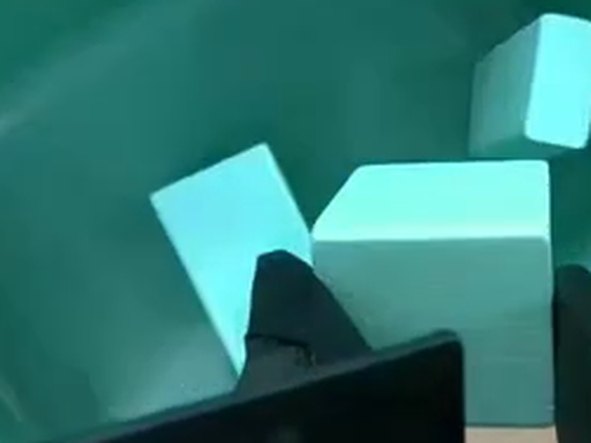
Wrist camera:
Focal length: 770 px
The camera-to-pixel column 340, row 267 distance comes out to 4.0in.
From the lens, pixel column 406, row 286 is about 3.9in away.
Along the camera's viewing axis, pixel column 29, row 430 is 8.8in out.
